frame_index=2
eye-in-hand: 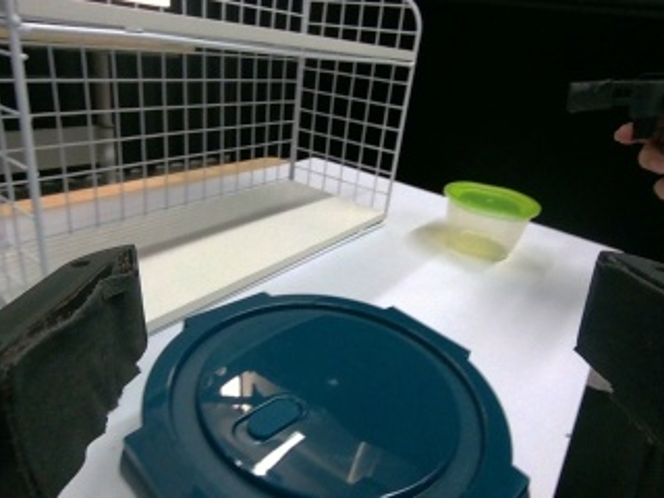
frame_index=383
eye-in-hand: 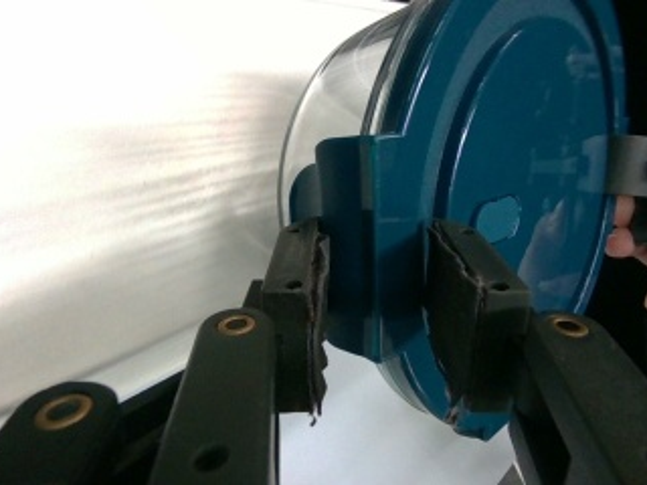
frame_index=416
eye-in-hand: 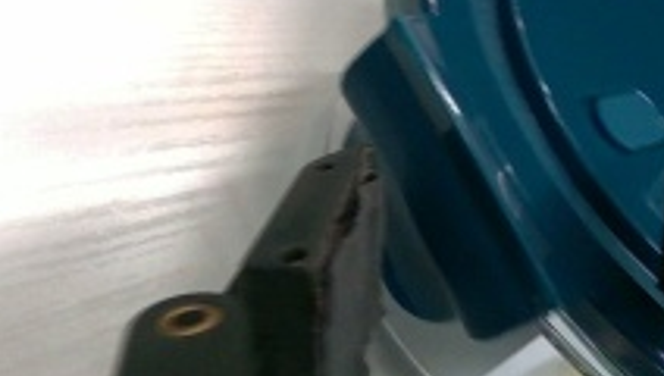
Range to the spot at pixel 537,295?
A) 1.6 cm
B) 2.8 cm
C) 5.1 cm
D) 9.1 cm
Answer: D)
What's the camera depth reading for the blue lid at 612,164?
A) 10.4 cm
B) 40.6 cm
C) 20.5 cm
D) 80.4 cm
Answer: A)
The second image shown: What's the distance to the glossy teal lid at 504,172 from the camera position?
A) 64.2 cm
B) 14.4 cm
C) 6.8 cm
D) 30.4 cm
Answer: B)
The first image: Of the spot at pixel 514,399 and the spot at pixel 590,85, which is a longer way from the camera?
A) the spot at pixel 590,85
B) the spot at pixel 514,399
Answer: A)
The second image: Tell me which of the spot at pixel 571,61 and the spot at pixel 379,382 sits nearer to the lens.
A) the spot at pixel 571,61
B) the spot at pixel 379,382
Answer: A)
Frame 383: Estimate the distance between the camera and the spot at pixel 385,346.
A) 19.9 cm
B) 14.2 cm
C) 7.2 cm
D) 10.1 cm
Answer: D)
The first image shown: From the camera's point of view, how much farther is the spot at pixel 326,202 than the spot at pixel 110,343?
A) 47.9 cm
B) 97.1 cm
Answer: A)
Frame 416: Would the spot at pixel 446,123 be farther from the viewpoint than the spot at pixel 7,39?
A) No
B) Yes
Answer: A)
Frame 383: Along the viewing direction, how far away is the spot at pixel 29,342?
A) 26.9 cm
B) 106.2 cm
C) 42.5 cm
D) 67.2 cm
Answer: A)
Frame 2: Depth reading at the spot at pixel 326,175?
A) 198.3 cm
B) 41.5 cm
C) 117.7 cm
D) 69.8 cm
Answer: D)
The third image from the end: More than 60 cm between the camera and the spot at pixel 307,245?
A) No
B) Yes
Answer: A)
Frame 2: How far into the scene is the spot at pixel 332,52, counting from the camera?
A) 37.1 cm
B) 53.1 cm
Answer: A)
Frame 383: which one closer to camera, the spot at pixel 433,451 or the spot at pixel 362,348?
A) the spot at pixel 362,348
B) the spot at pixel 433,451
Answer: A)
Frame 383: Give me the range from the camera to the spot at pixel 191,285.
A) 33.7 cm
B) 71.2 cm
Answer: A)
